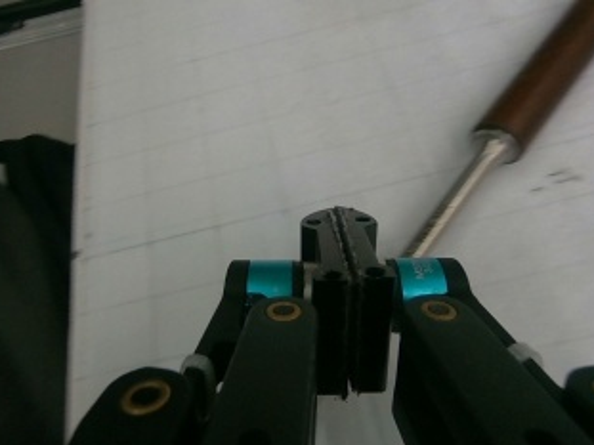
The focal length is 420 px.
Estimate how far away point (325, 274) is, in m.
0.076
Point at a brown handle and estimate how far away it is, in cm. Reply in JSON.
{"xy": [554, 73], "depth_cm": 13.3}
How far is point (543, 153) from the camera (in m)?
0.133
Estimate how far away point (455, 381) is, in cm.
5.3
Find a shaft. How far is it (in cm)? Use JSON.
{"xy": [459, 195], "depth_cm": 12.9}
